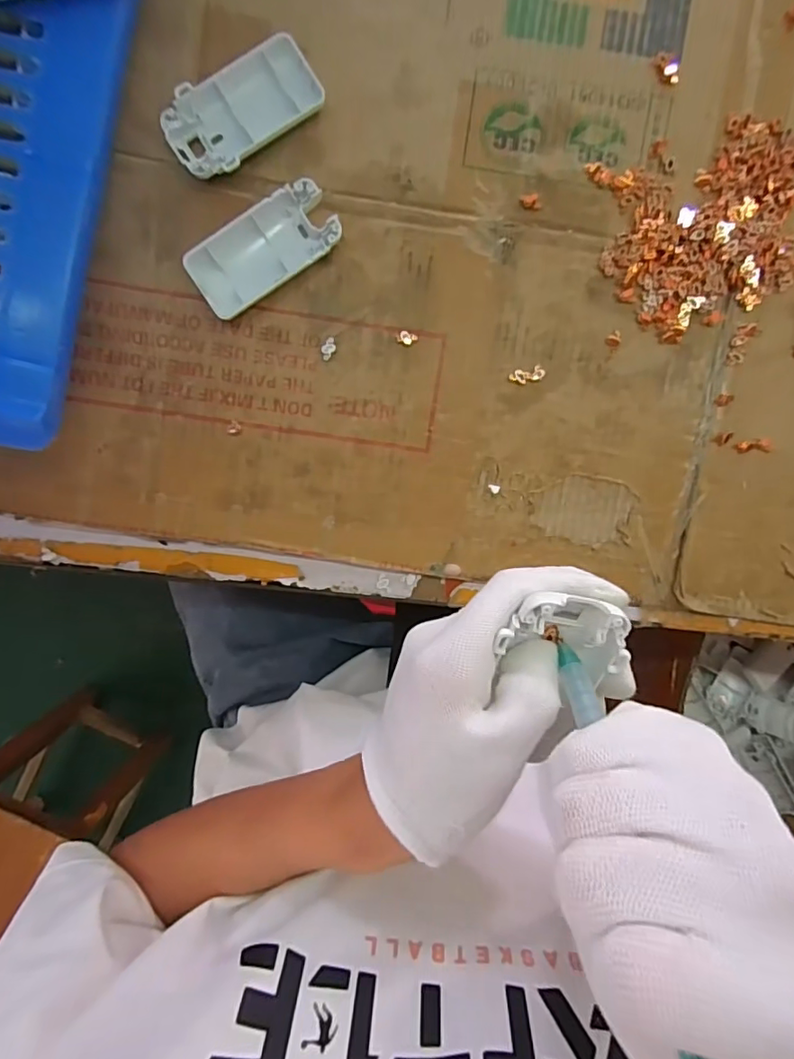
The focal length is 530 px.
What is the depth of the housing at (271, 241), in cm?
33.5
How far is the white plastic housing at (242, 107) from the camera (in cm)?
33.0
